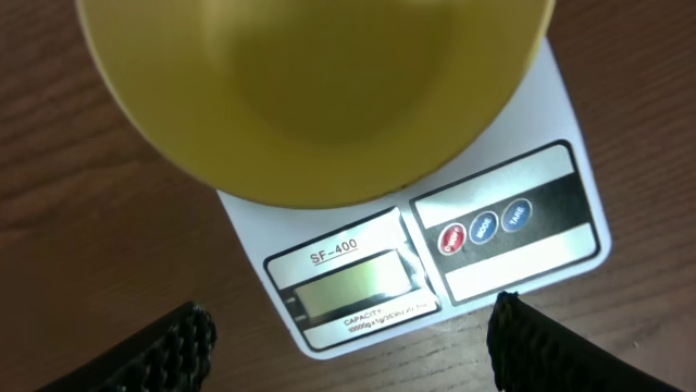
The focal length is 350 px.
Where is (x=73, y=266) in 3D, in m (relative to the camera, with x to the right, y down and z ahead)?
(-0.162, 0.041, 0.203)

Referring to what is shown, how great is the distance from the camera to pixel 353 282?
0.17 metres

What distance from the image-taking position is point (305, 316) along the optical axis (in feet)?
0.56

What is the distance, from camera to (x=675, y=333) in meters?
0.17

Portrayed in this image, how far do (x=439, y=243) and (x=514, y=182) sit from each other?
41 mm

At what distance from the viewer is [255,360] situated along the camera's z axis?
199mm

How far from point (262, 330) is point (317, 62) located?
144 millimetres

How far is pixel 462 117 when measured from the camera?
3.85 inches

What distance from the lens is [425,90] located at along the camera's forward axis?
0.407 feet

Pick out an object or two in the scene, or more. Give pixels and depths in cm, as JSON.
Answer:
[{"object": "white scale", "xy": [511, 267], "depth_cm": 15.8}, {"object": "pale yellow bowl", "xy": [310, 93], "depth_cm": 13.5}]

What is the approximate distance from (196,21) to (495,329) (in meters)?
0.14

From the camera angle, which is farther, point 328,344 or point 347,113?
point 328,344

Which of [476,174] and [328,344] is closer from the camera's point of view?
[476,174]

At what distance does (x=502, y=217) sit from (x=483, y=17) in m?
0.08

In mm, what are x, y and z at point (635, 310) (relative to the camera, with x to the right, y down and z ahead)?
(138, 56, 170)

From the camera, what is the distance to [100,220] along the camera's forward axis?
19.7cm

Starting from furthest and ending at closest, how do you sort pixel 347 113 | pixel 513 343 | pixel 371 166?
1. pixel 347 113
2. pixel 371 166
3. pixel 513 343

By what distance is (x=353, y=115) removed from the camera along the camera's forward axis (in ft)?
0.43
